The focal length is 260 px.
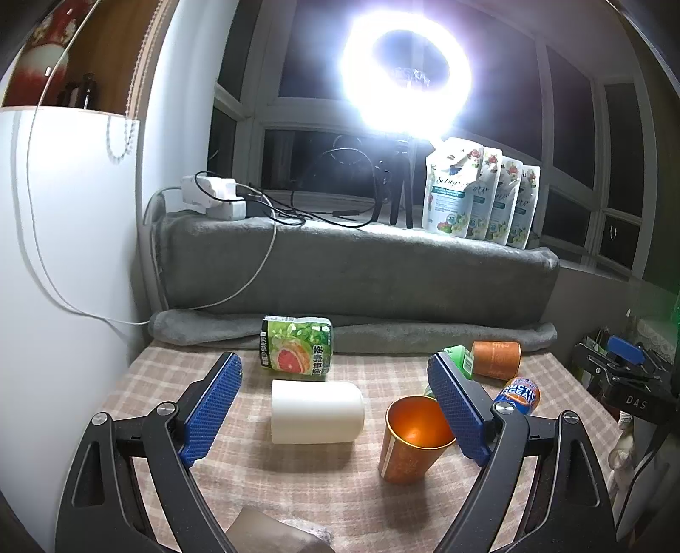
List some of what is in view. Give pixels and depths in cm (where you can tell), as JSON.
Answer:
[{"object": "orange cup", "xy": [410, 440]}, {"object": "white cup", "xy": [317, 413], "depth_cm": 23.9}]

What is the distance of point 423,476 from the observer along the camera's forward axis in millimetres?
221

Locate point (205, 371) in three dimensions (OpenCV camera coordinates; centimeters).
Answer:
(-19.5, 13.3, 34.5)

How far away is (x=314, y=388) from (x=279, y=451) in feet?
0.293

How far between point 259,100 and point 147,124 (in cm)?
76.8

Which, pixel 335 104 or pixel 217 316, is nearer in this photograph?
pixel 217 316

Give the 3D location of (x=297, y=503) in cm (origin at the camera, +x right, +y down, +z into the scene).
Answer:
(-3.7, 21.4, 18.6)

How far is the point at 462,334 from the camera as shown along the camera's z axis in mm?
438

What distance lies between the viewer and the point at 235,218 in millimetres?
408

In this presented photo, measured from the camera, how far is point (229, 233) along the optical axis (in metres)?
0.395

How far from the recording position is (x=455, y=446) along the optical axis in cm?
25.8

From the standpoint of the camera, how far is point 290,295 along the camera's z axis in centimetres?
44.3

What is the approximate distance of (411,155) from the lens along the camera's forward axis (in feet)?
1.545

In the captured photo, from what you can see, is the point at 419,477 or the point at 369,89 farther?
the point at 369,89

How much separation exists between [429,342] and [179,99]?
2.348ft

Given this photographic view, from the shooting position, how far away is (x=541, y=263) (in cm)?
44.1

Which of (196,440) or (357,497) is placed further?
(357,497)

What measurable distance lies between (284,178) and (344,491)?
117.1 cm
